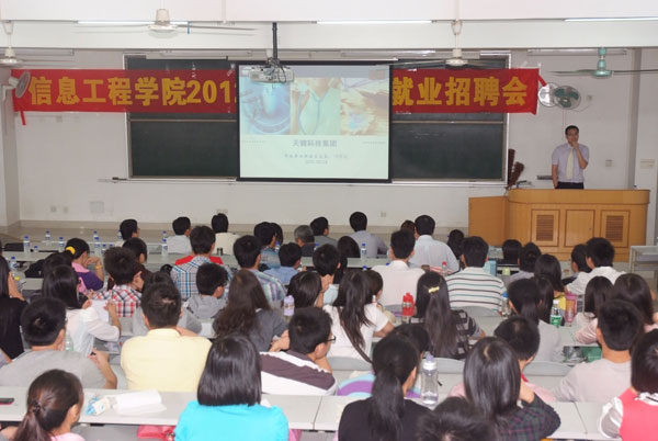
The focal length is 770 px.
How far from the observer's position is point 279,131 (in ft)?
35.8

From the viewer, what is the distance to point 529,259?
18.7 ft

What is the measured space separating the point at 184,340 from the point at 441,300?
135 centimetres

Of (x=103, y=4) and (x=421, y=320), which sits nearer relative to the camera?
(x=421, y=320)

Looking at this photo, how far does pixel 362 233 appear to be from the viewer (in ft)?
24.1

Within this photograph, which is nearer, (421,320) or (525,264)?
(421,320)

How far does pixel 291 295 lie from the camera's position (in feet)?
15.5

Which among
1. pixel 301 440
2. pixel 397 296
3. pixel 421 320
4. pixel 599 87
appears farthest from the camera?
pixel 599 87

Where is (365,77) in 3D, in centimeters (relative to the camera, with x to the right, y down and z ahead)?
(51, -197, 1064)

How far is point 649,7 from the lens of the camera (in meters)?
6.53

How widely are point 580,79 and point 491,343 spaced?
879 cm

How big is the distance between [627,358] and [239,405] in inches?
72.2

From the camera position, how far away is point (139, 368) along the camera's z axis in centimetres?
354

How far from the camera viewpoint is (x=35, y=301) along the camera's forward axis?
11.6 ft

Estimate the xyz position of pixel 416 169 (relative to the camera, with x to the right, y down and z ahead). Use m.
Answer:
(1.24, -0.73, 10.99)

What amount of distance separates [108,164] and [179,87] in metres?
1.86

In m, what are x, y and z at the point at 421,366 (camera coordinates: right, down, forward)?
(0.43, 0.67, 3.55)

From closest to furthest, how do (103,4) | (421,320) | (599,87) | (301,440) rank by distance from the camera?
(301,440)
(421,320)
(103,4)
(599,87)

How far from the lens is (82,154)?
1147cm

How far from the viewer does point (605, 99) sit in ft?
35.3

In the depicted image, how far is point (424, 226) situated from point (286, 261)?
1.60 m

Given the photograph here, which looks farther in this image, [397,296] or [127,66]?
[127,66]

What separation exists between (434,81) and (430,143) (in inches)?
40.7
